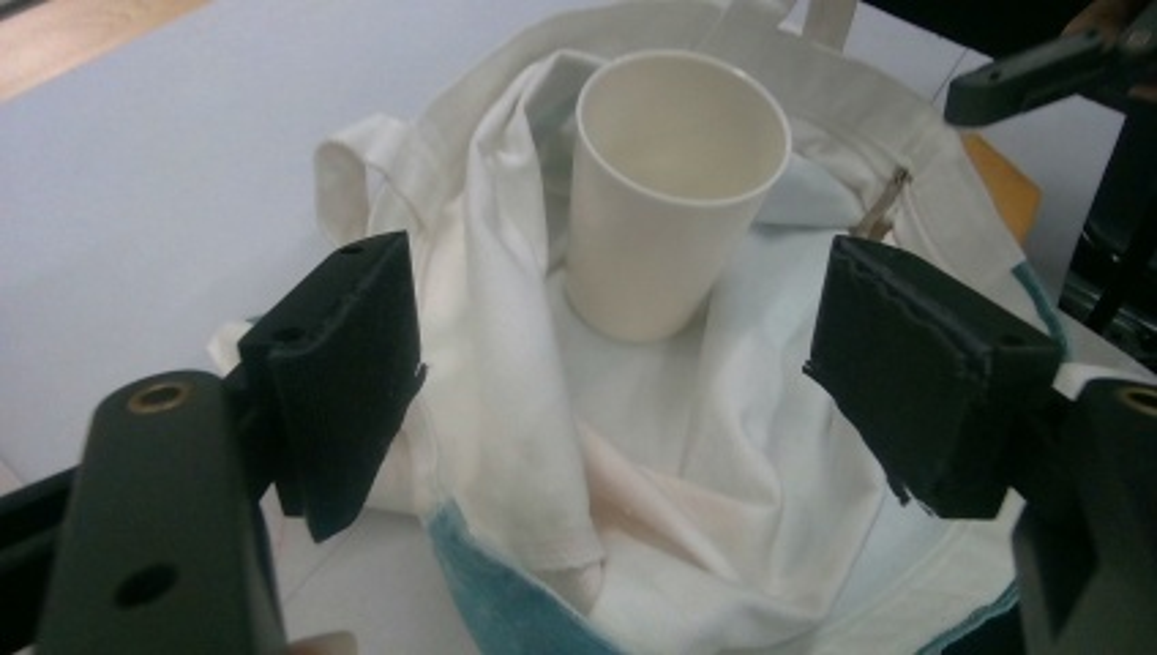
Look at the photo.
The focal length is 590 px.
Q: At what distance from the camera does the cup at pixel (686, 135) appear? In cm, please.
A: Estimated at 25.2 centimetres.
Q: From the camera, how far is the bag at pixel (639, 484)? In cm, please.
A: About 18.9 centimetres.
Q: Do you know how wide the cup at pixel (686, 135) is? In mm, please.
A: 67 millimetres or so.
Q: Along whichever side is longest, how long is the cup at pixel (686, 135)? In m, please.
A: It measures roughly 0.114 metres.
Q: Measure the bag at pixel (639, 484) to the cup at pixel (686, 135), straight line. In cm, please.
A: I get 14.8 centimetres.
